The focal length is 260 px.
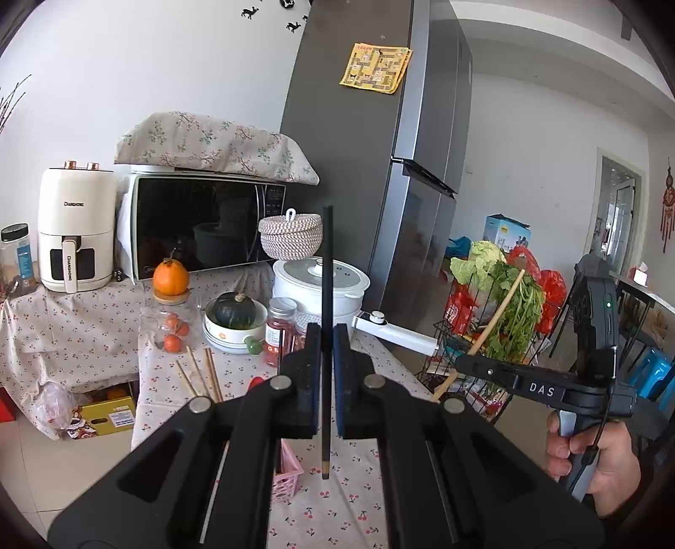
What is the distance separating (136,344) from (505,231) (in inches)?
62.02

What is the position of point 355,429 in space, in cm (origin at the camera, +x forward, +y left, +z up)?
(6.5, -0.9, -4.8)

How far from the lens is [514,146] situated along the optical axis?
2.064 meters

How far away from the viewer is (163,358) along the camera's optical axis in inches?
17.37

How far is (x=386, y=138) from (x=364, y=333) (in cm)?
58.9

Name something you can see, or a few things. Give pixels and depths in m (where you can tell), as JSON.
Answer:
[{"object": "pink perforated plastic utensil basket", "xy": [289, 469]}, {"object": "thin black chopstick", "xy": [327, 270]}, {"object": "round light-wood chopstick", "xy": [500, 310]}, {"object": "cherry-print tablecloth", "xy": [338, 511]}, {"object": "white lidded electric pot", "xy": [304, 283], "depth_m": 0.536}, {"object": "leafy greens", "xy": [525, 313], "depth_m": 0.386}]

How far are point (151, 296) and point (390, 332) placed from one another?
597 mm

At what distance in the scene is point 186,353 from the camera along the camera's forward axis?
483 mm

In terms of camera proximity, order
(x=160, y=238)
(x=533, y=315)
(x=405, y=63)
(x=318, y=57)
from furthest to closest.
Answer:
1. (x=318, y=57)
2. (x=405, y=63)
3. (x=160, y=238)
4. (x=533, y=315)

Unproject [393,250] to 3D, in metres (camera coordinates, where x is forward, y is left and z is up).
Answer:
(0.763, -0.204, 0.047)

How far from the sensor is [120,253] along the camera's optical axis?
517mm

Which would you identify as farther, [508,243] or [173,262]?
[508,243]

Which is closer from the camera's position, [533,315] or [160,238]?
[533,315]

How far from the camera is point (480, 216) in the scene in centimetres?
244.9

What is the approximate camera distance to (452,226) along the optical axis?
8.705ft

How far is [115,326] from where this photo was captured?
1.587ft

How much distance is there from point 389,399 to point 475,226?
2.954m

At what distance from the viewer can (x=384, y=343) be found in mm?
1043
